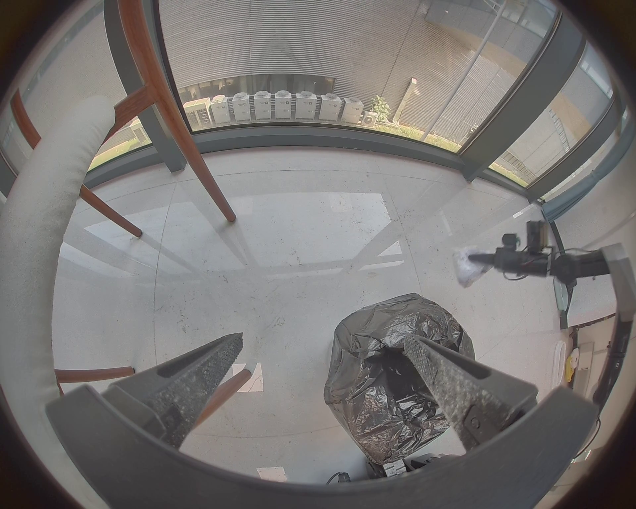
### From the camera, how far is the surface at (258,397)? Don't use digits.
thirty-four centimetres

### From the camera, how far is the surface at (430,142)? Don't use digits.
seventy-four centimetres

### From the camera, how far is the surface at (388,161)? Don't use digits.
sixty-nine centimetres

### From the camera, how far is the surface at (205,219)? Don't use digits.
forty-seven centimetres

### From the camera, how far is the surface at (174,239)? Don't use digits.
forty-three centimetres

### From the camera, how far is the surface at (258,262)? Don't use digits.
forty-five centimetres

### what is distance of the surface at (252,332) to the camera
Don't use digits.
thirty-nine centimetres

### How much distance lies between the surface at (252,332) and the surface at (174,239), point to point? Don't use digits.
thirty-seven centimetres

